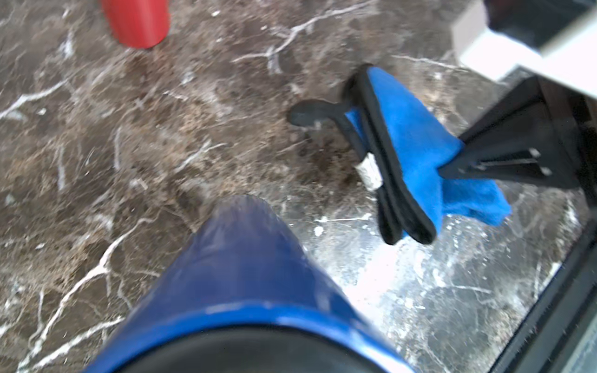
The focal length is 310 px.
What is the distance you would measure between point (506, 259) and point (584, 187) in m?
0.208

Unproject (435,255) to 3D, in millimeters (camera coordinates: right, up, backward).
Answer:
(144, -69, -378)

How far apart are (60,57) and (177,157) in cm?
15.4

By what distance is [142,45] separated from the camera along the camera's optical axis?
29.7 centimetres

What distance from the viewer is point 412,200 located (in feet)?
0.788

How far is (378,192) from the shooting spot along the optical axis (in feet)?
0.828

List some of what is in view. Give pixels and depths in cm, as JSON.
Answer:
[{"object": "blue cloth", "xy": [412, 135], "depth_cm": 24.5}]

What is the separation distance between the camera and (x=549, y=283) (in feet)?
1.378

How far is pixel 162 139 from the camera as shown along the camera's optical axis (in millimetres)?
298

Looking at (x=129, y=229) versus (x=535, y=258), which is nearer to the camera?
(x=129, y=229)

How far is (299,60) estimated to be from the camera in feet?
1.184

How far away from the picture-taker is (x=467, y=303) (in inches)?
15.03

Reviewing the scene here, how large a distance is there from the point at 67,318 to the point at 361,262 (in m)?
0.286

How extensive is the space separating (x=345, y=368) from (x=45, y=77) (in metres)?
0.360

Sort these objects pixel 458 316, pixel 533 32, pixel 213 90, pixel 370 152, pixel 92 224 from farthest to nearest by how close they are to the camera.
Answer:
pixel 458 316, pixel 213 90, pixel 92 224, pixel 370 152, pixel 533 32

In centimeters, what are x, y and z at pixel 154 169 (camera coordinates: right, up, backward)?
(-14.5, 1.6, -29.1)

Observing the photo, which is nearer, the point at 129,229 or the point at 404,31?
the point at 129,229

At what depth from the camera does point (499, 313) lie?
39.2cm
